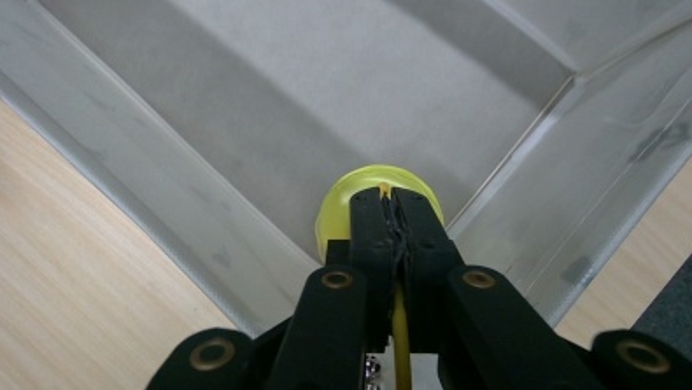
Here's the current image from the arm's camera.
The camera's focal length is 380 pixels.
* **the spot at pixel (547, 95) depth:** 31.7 cm
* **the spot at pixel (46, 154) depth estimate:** 35.7 cm
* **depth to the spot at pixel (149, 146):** 25.9 cm
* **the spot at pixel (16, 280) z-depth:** 35.2 cm
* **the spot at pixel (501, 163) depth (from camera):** 31.8 cm
